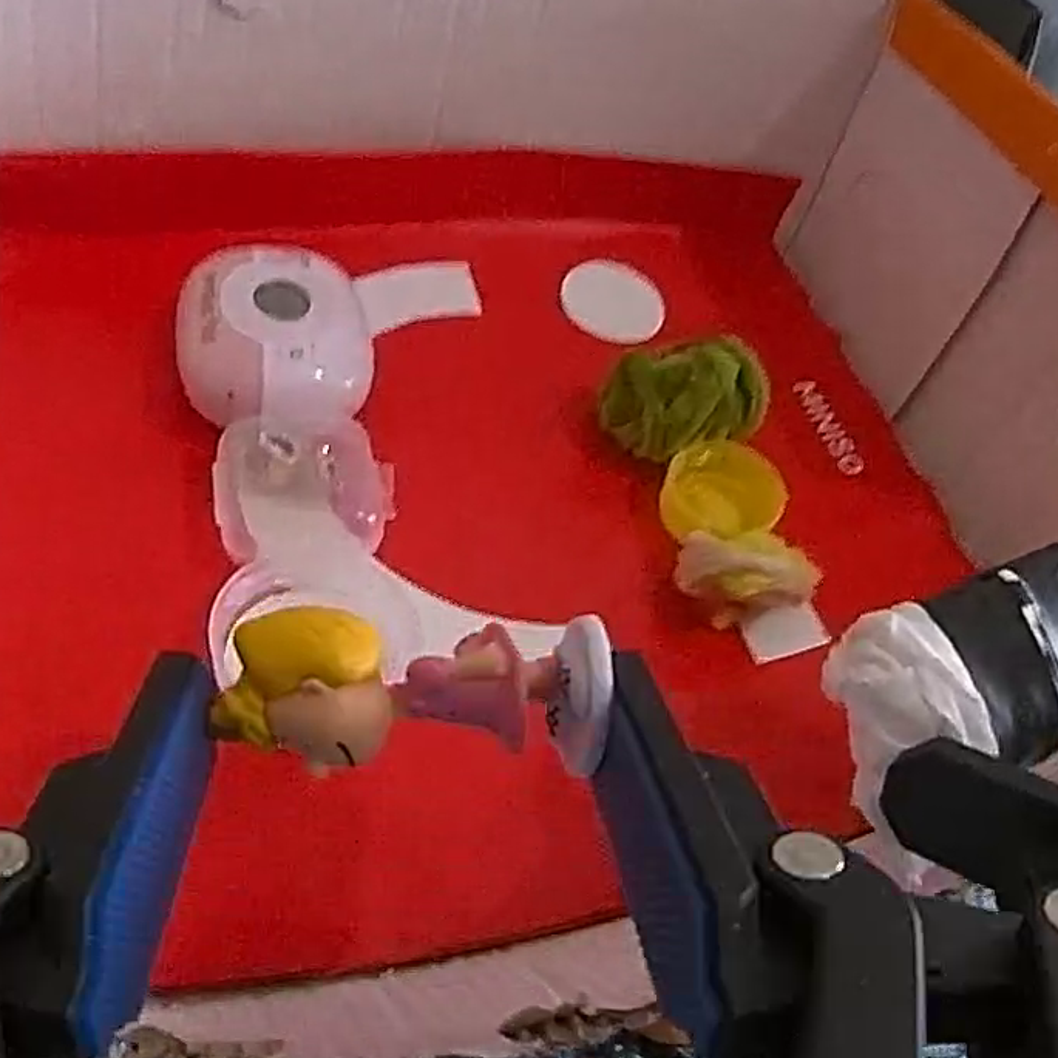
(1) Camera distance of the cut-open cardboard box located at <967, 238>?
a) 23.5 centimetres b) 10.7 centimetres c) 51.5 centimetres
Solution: a
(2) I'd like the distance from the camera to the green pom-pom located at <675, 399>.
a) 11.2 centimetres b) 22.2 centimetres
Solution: b
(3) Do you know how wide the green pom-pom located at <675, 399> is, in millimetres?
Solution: 24 millimetres
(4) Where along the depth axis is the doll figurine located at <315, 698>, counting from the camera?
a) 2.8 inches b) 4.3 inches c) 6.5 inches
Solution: b
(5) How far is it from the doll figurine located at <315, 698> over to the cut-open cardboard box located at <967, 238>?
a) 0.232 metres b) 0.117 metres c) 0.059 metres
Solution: a
